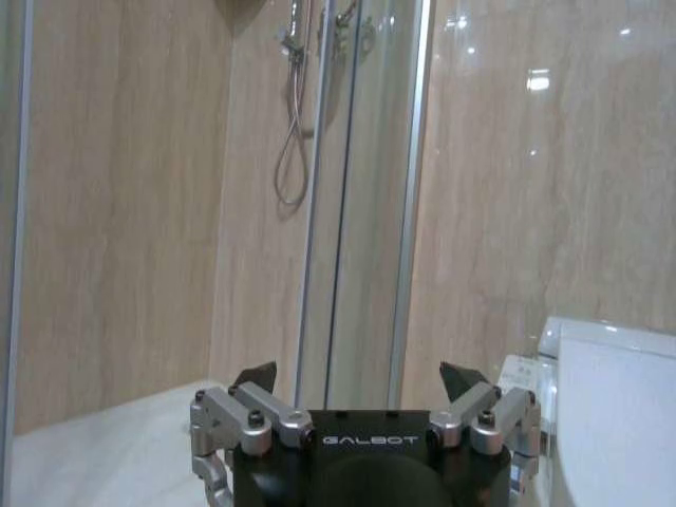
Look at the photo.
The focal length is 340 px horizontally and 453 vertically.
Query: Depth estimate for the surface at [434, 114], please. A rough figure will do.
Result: 41 inches
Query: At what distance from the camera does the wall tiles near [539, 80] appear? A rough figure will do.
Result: 36 inches
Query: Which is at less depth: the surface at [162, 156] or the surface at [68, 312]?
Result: The surface at [68, 312]
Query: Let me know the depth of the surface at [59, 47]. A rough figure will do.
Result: 37 inches
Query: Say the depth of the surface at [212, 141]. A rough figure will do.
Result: 55 inches
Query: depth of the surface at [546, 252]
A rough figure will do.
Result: 35 inches
